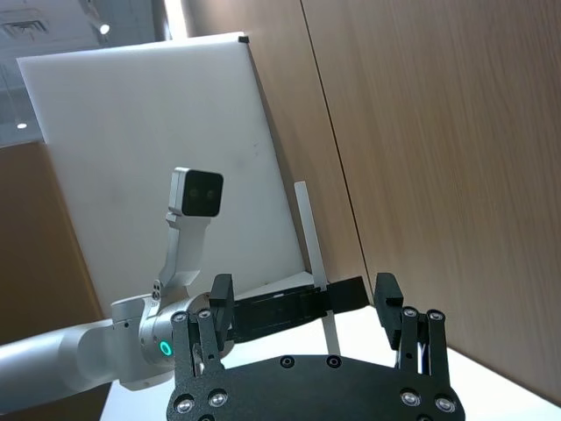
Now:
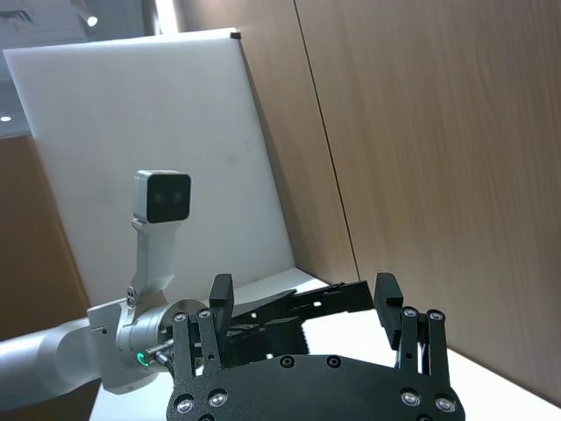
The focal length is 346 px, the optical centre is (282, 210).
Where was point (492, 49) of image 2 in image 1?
[502, 46]
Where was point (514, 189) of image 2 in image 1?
[527, 189]
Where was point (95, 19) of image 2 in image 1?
[107, 27]
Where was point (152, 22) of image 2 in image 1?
[163, 28]
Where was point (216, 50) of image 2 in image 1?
[224, 54]
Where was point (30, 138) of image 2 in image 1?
[42, 143]
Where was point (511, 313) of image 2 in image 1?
[525, 316]
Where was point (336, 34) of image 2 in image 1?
[343, 35]
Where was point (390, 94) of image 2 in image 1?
[398, 94]
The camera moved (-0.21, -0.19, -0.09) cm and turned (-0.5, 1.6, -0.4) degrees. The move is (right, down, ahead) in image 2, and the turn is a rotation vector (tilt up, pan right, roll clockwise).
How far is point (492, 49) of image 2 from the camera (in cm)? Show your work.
Same point in image 1: (502, 46)
Lens distortion: small
Corrected for the turn = (502, 46) rotated by (0.5, -1.6, 0.4) degrees = (491, 47)
Disparity in y = 47 - 49 = -2 px, too small to triangulate
Depth ~ 30.8 cm
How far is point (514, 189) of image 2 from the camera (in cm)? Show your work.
Same point in image 1: (527, 189)
Lens distortion: small
Corrected for the turn = (527, 189) rotated by (0.5, -1.6, 0.4) degrees = (513, 188)
Disparity in x = 513 - 514 = -1 px, too small to triangulate
Depth ~ 32.5 cm
